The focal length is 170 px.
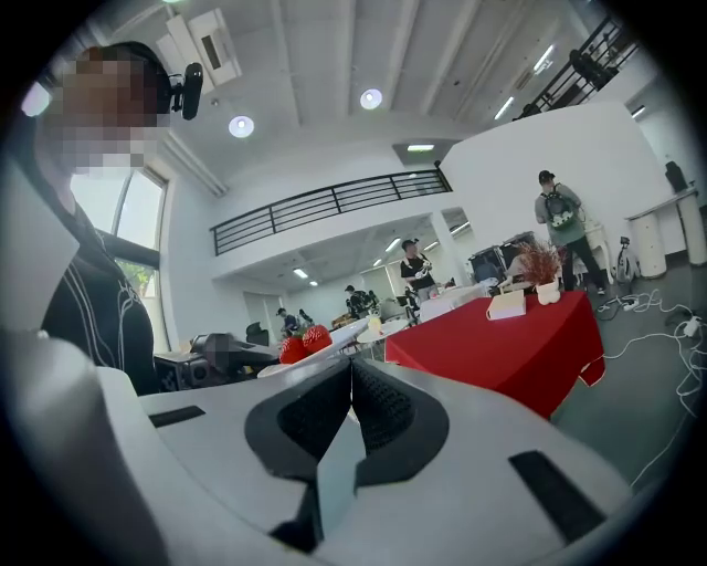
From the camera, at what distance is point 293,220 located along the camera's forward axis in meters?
3.413

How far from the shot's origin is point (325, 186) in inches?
141.97

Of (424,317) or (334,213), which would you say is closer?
(424,317)

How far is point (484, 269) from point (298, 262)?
14.518 feet

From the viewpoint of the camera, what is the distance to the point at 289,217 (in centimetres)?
343.4

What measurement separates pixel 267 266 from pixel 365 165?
371.6 cm

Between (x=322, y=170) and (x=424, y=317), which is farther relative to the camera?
(x=322, y=170)

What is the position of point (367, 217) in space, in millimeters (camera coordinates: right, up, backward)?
(277, 1305, -3350)

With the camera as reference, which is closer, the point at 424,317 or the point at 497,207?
the point at 424,317

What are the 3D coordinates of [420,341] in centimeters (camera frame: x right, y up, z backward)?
(29.3, -27.2, -68.4)

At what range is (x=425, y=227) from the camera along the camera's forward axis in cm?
496.1

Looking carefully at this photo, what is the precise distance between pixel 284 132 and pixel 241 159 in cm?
135.7

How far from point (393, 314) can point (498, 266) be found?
7.313 ft

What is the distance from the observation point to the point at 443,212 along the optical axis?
12.432 ft

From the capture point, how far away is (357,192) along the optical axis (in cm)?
362.7

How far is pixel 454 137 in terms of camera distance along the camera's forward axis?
4069 millimetres

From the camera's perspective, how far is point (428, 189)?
12.478 ft
